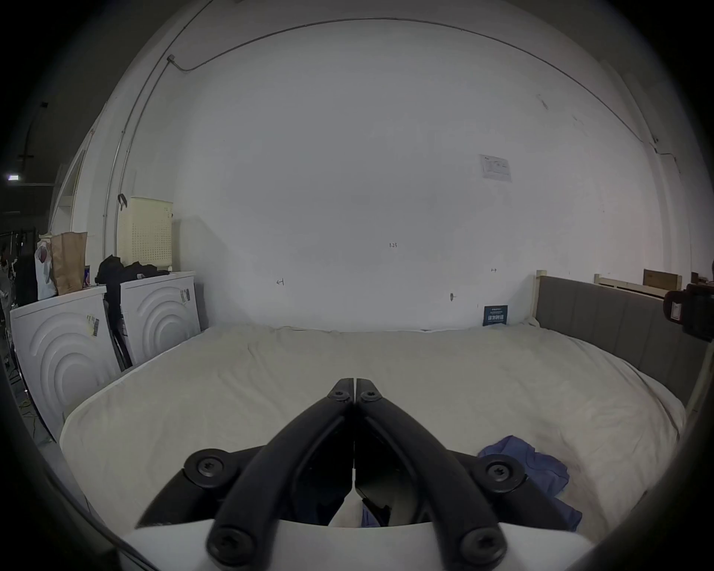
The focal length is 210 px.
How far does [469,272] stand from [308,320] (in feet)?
3.161

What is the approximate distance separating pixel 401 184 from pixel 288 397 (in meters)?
1.109

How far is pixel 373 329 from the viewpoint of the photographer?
117.0 centimetres

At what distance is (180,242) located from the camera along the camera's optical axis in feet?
3.957

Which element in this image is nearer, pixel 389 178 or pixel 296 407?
pixel 296 407

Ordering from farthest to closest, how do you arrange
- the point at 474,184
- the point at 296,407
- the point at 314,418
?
the point at 474,184 > the point at 296,407 > the point at 314,418

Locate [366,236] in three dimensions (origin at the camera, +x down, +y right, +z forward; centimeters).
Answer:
(-26.9, 5.2, 111.1)

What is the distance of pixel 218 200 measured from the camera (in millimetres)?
1142

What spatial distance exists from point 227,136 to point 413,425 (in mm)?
1778

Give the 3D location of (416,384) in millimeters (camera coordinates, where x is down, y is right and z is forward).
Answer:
(303, 183, 595)

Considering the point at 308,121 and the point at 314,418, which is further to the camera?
the point at 308,121

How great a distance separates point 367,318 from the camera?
116.5 centimetres

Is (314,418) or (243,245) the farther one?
(243,245)

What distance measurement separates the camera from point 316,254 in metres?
1.143

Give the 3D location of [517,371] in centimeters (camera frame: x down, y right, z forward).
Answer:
(29.8, 56.1, 56.7)

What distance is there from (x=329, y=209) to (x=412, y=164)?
53.3 centimetres

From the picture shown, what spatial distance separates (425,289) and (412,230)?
12.91 inches

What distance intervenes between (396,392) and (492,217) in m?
1.098

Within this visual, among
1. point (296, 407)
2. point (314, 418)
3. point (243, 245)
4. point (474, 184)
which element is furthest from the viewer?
point (243, 245)

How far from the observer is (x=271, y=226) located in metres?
1.140

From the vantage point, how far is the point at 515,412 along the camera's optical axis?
0.388 m

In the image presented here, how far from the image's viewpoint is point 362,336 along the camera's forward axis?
1025 millimetres

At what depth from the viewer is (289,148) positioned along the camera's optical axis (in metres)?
1.065
